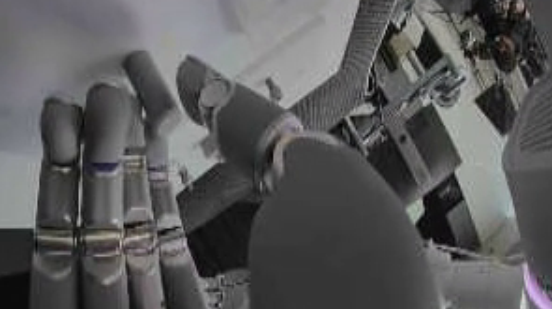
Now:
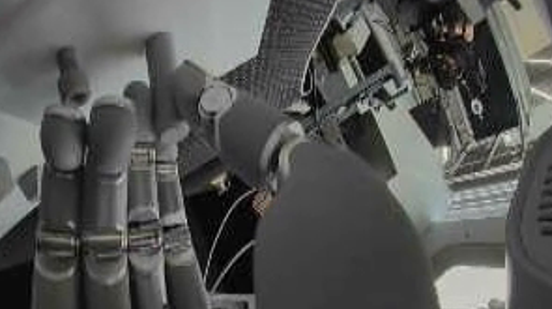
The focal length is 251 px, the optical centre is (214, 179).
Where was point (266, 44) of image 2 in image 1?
[343, 62]
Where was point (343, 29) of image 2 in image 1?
[398, 28]
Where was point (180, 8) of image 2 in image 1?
[309, 54]
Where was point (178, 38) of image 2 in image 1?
[304, 67]
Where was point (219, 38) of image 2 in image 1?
[321, 65]
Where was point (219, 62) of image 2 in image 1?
[318, 78]
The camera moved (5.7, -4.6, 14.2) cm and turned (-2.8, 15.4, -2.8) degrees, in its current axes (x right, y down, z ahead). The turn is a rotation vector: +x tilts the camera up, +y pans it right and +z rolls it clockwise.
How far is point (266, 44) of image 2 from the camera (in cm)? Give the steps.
Same point in image 1: (343, 62)
Lens distortion: too large to triangulate
Estimated depth ≈ 22.9 cm
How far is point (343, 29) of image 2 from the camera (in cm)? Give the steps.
Same point in image 1: (398, 28)
Lens distortion: too large to triangulate
Estimated depth ≈ 109.5 cm
